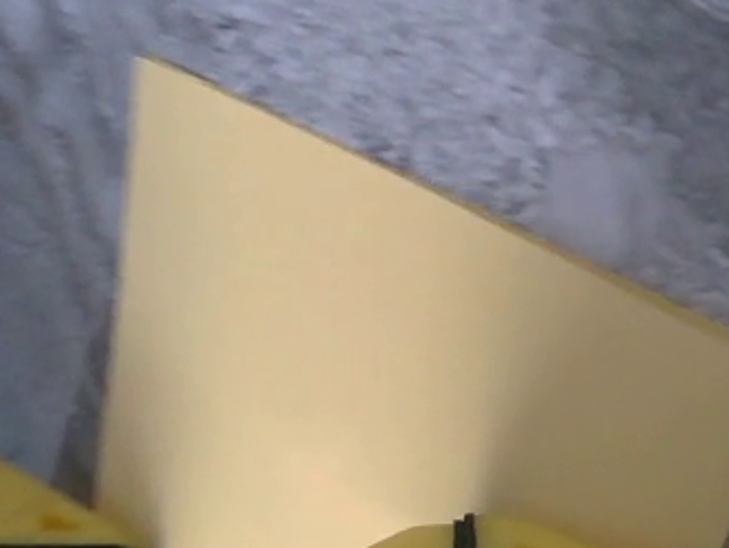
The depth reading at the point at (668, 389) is 7.8 centimetres.
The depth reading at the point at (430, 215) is 9.4 centimetres.
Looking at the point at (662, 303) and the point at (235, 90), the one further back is the point at (235, 90).
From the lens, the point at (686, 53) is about 7.2 centimetres away.
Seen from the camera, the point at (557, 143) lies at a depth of 8.3 centimetres.
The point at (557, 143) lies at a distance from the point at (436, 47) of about 1.8 centimetres.
